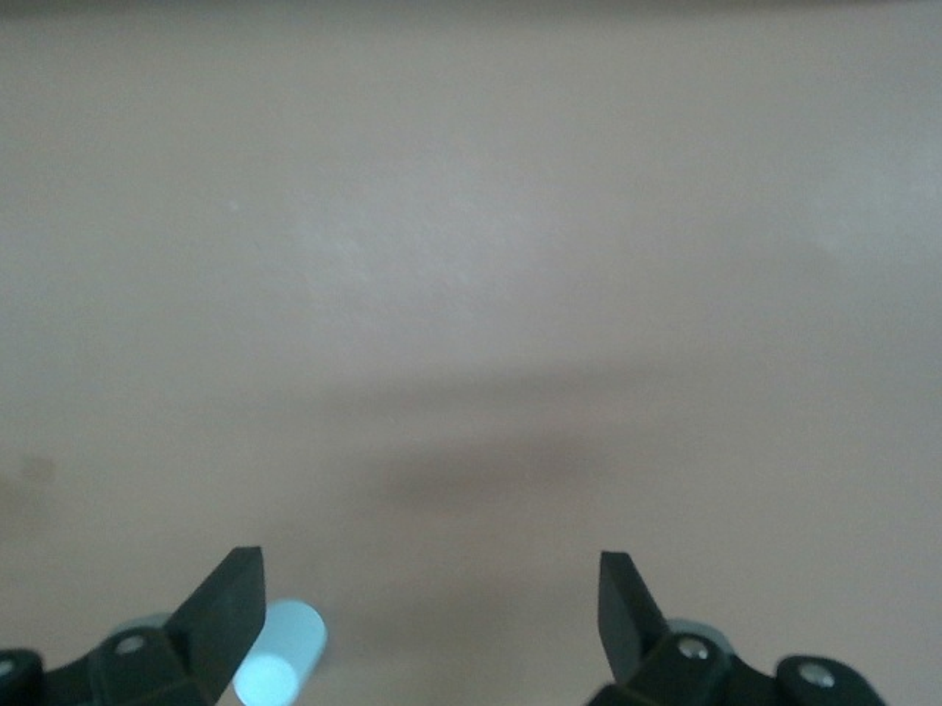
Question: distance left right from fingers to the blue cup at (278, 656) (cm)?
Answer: Roughly 14.8 centimetres left.

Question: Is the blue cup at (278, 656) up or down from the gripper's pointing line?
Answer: It's down.

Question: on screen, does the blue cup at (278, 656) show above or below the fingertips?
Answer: In the photo, the blue cup at (278, 656) is below the fingertips.

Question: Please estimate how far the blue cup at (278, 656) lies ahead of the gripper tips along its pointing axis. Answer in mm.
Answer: Around 280 millimetres to go.

